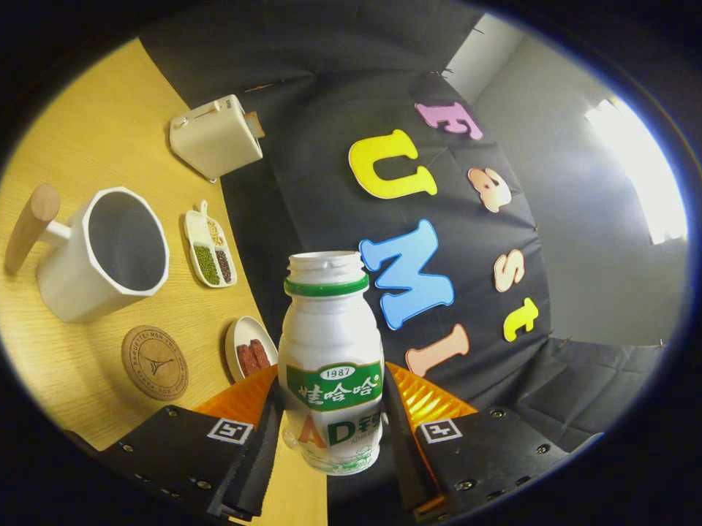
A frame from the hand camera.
Please estimate how far point (386,247) lies from the bottle @ (331,365). [inches] Number only. 30.5
Please estimate how far point (236,343) lies from point (479,250). [inches] Number only. 36.9
Please estimate how far point (502,200) lies from point (238,210). [inches] Number only. 45.0
